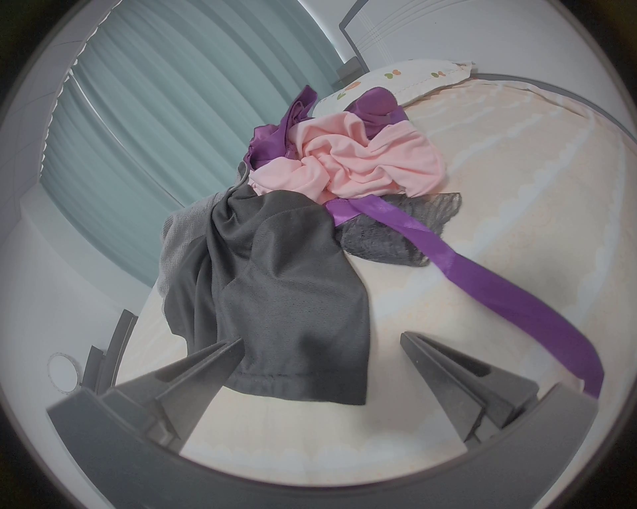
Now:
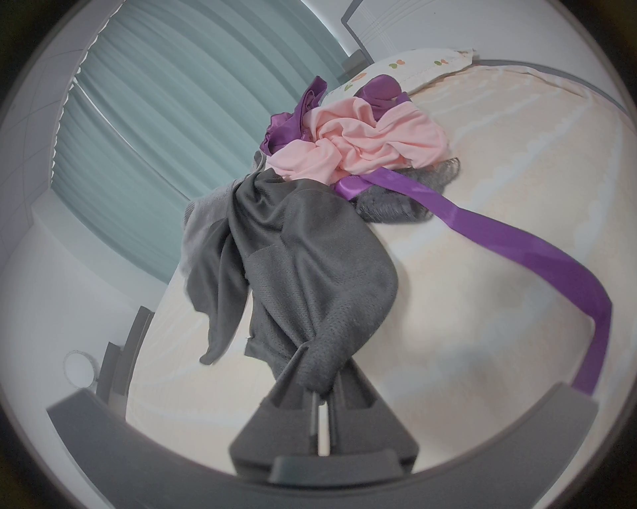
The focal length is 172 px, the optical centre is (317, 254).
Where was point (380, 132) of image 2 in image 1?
[373, 153]
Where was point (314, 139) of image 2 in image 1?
[299, 156]
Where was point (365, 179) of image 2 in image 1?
[354, 205]
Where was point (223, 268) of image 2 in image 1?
[199, 293]
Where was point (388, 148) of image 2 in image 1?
[380, 172]
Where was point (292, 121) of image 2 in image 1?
[277, 134]
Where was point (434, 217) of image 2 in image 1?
[430, 263]
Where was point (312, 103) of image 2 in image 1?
[300, 115]
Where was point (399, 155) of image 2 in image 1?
[392, 181]
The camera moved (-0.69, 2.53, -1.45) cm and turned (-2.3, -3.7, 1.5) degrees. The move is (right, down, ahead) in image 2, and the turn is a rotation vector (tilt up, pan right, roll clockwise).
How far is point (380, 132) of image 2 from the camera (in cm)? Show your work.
In image 1: (373, 153)
Lens distortion: too large to triangulate
Depth ≈ 14.4 cm
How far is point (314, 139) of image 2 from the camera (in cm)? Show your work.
In image 1: (299, 156)
Lens distortion: too large to triangulate
Depth ≈ 18.1 cm
